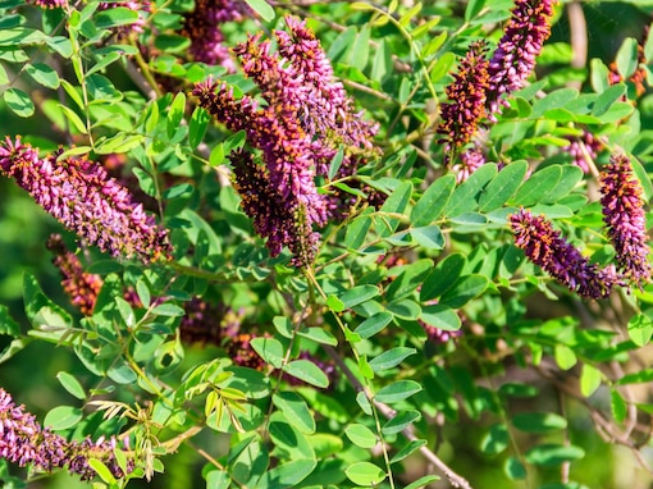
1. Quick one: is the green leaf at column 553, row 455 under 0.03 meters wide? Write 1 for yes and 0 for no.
1
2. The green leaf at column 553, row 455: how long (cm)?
4
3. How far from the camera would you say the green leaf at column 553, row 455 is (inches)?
35
